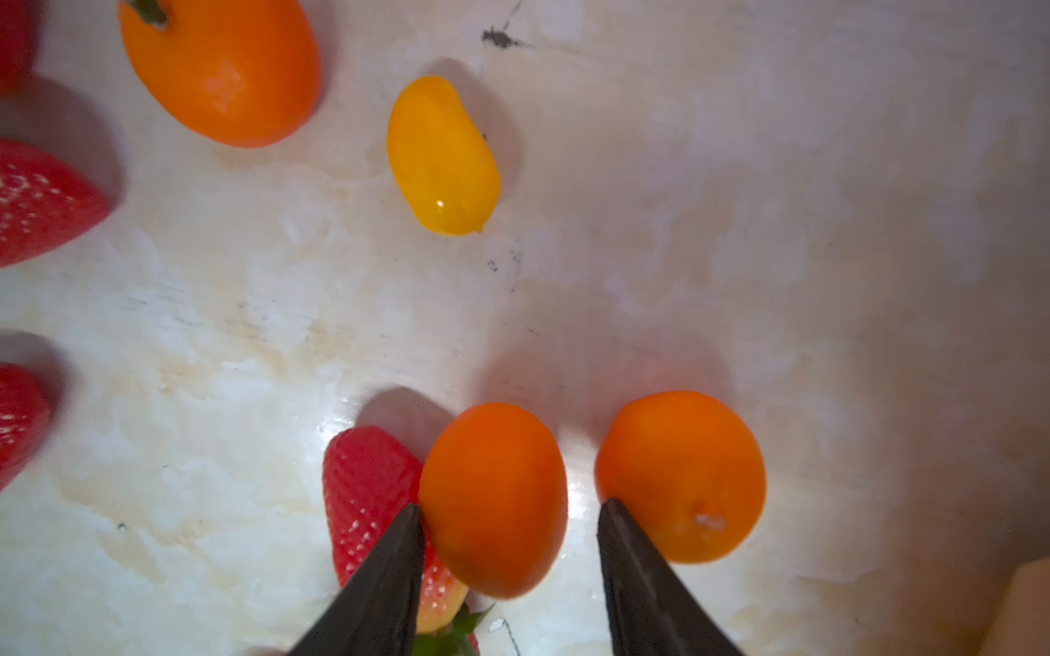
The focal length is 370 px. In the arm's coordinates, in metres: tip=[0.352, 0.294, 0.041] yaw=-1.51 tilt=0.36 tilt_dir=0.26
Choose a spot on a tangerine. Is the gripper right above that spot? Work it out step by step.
Tangerine: at (493, 499)
Where the gripper would land: (514, 527)
Gap right in the image ≈ -0.004 m
Gap up in the image ≈ 0.012 m
Image right, in the arm's axes = (cos(yaw), sin(yaw)) = (cos(-1.51), sin(-1.51)) = (0.061, -0.998)
Image up, in the arm's axes = (-sin(yaw), cos(yaw)) = (0.998, 0.061)
Move = gap right × image right + gap up × image up = -0.004 × (0.061, -0.998) + 0.012 × (0.998, 0.061) = (0.012, 0.005) m
New position = tip + move = (0.352, 0.294) + (0.012, 0.005) = (0.364, 0.299) m
Length of the move = √(0.012² + 0.005²) = 0.013 m
Lined up (within 0.02 m)? 0.013 < 0.02, so yes
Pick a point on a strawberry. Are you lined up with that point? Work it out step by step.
Strawberry: at (370, 499)
Where the gripper would land: (514, 527)
Gap right in the image ≈ -0.041 m
Gap up in the image ≈ 0.001 m
Image right, in the arm's axes = (cos(yaw), sin(yaw)) = (cos(-1.51), sin(-1.51)) = (0.061, -0.998)
Image up, in the arm's axes = (-sin(yaw), cos(yaw)) = (0.998, 0.061)
Move = gap right × image right + gap up × image up = -0.041 × (0.061, -0.998) + 0.001 × (0.998, 0.061) = (-0.002, 0.041) m
New position = tip + move = (0.352, 0.294) + (-0.002, 0.041) = (0.350, 0.335) m
Length of the move = √((-0.002)² + 0.041²) = 0.041 m
Lined up (within 0.02 m)? 0.041 ≥ 0.02, so no
